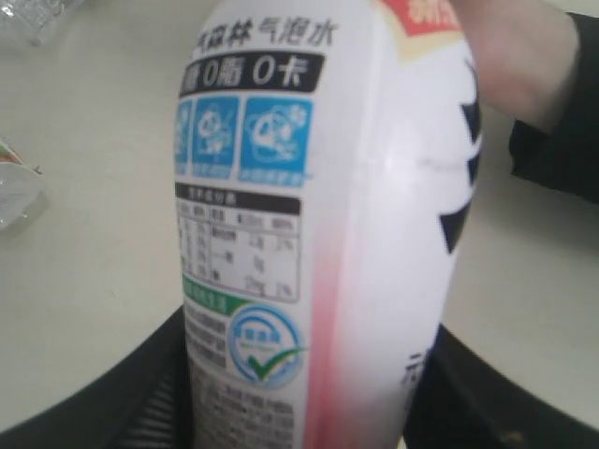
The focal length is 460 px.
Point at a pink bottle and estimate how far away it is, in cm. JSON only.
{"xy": [318, 225], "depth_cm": 7.3}
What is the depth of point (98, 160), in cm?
33.0
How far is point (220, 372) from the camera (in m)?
0.084
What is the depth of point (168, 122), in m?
0.336
